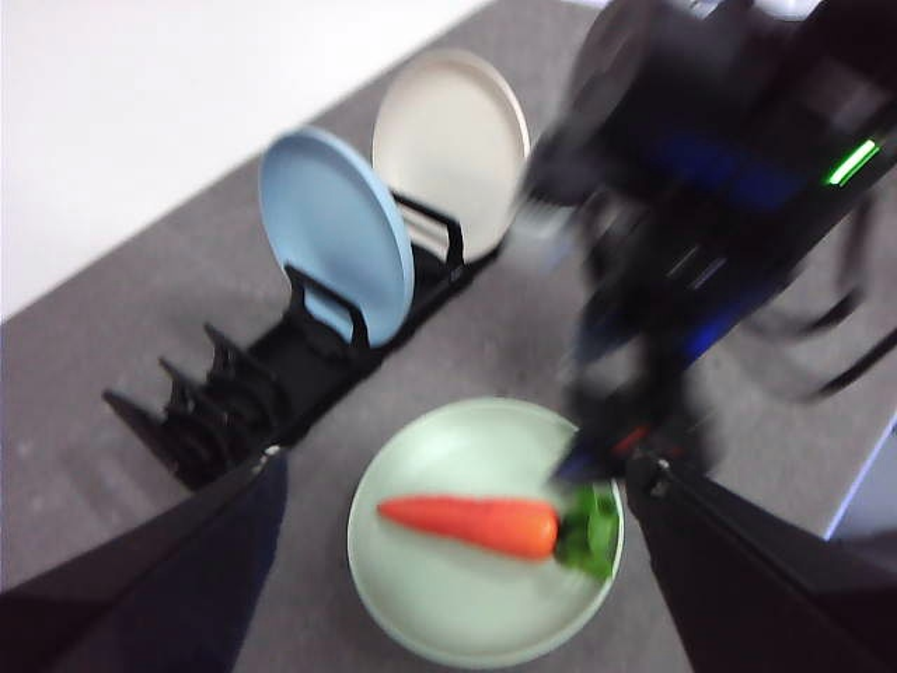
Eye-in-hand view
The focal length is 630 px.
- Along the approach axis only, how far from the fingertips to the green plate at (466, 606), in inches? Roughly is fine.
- 9 in
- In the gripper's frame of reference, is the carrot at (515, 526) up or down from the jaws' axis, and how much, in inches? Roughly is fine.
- Down by 8 in
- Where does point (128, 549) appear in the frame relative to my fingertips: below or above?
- Below
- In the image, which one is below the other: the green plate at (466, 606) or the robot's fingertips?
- The green plate at (466, 606)
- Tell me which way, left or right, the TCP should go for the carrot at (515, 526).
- Right
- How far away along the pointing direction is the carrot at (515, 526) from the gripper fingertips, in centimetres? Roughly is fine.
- 26 cm
